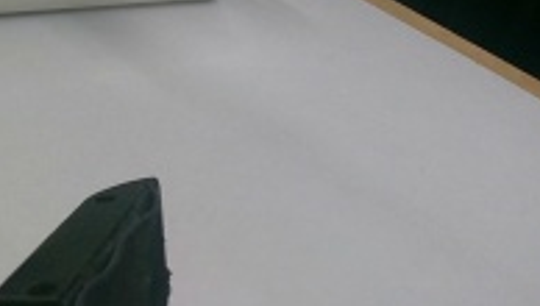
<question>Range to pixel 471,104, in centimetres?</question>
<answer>about 40.9 centimetres</answer>
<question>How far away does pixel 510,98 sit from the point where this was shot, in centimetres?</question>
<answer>about 43.6 centimetres</answer>
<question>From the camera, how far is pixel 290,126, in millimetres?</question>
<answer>about 329 millimetres</answer>
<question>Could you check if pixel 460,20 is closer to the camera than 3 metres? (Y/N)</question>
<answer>Y</answer>
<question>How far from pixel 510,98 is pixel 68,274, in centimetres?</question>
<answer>about 42.0 centimetres</answer>
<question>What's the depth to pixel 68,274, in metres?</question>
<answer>about 0.070 metres</answer>
